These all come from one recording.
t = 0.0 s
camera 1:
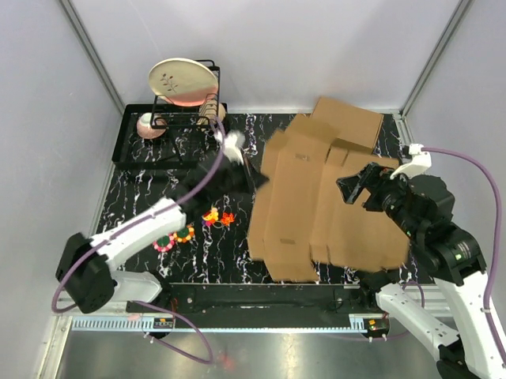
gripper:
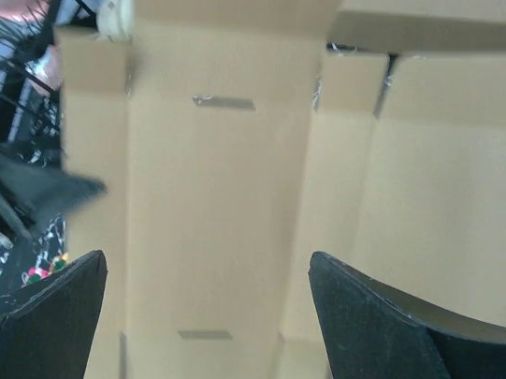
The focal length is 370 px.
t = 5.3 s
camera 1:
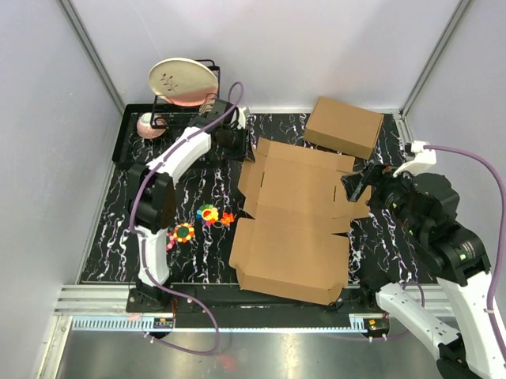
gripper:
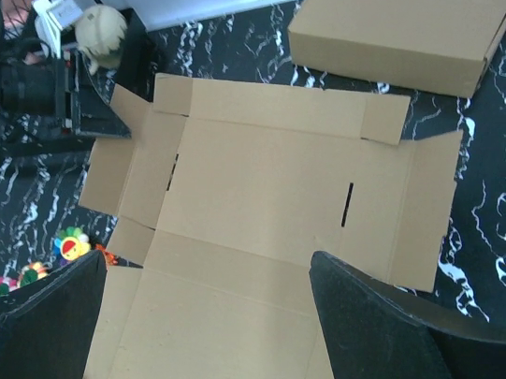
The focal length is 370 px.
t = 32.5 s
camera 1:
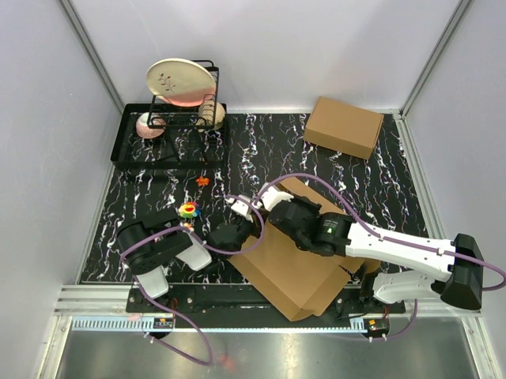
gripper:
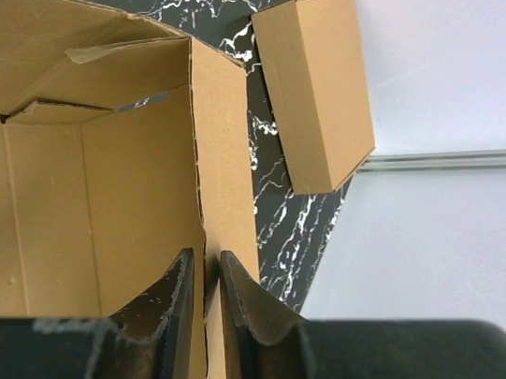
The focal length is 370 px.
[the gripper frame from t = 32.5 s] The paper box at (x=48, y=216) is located 19.2 cm from the end effector's fingertips.
